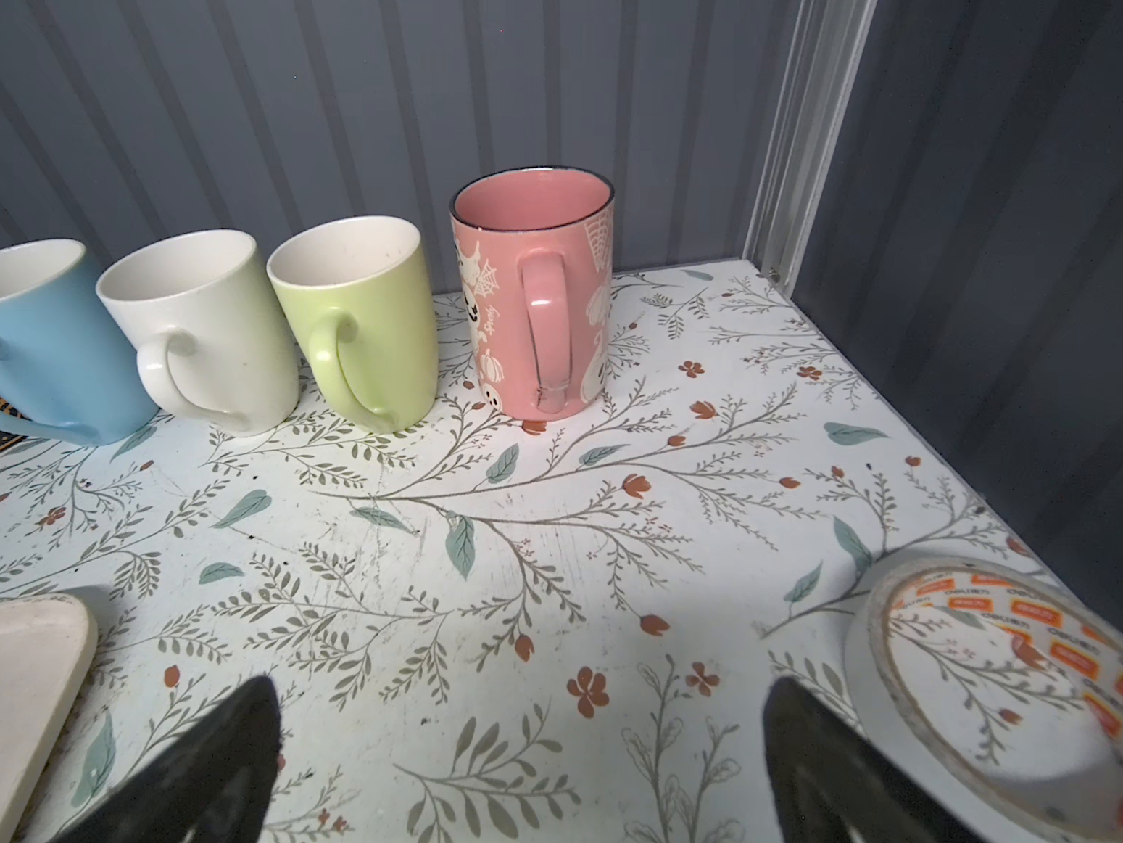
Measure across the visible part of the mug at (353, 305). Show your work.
Real size ≈ 12.1 cm
Opposite edges: (337, 221), (378, 431)
Size in pixels = √((378 − 337)² + (431 − 221)²) = 214 px
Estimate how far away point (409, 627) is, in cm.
21.7
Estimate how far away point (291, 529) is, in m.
0.259
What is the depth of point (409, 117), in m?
0.370
